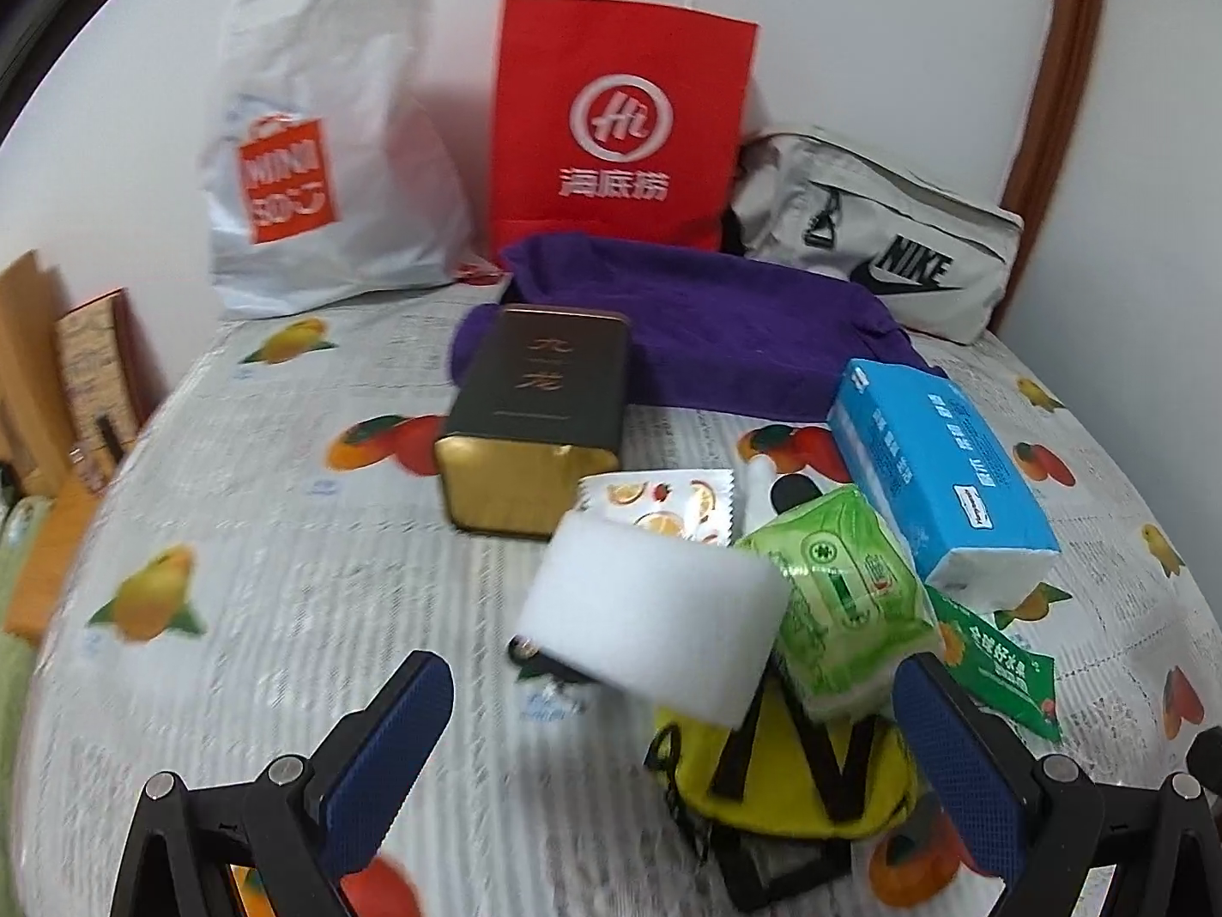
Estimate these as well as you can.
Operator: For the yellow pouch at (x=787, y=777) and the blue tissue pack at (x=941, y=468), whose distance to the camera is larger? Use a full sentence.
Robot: Of the yellow pouch at (x=787, y=777) and the blue tissue pack at (x=941, y=468), the more remote from the camera is the blue tissue pack.
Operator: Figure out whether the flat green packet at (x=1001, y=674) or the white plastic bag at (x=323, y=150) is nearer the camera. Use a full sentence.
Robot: Between the white plastic bag at (x=323, y=150) and the flat green packet at (x=1001, y=674), the lens is nearest to the flat green packet.
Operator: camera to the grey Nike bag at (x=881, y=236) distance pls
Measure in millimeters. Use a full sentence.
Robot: Measured from the camera, the grey Nike bag at (x=881, y=236) is 450 mm away.
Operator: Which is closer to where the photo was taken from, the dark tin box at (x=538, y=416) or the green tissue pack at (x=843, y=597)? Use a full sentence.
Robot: Of the dark tin box at (x=538, y=416) and the green tissue pack at (x=843, y=597), the camera is closer to the green tissue pack.
